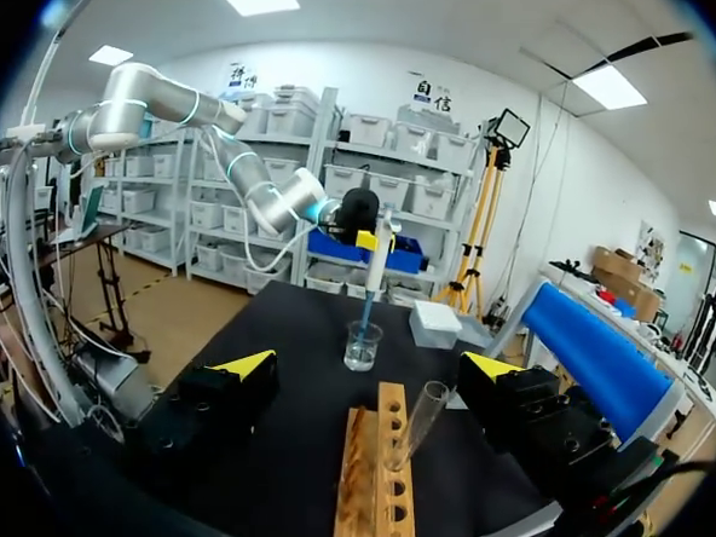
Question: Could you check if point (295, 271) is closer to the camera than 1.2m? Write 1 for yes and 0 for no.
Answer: 0

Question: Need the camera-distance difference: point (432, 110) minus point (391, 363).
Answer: 1.47m.

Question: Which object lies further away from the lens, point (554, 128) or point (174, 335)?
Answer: Point (554, 128).

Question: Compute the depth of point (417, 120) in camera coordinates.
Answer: 2.01m.

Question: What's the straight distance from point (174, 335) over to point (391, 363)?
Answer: 1.62m.

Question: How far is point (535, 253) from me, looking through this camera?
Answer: 2.30m.

